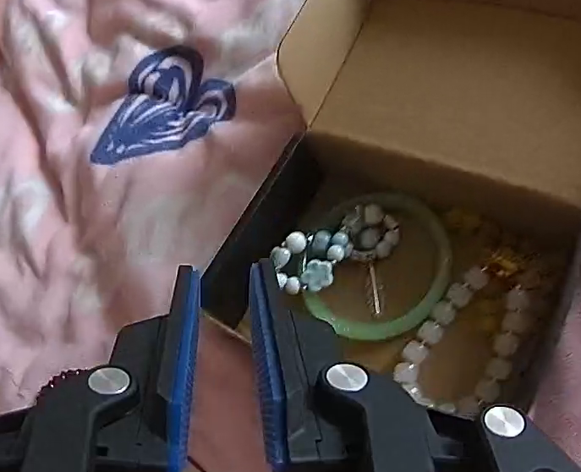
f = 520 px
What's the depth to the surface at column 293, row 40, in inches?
9.5 in.
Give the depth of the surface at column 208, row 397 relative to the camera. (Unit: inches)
10.1 in.
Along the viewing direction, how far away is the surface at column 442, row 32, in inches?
9.7 in.
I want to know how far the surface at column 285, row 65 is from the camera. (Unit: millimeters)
241 mm.
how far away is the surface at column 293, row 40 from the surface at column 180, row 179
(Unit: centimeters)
11.6 cm.
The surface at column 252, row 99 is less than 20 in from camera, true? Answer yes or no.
Yes.
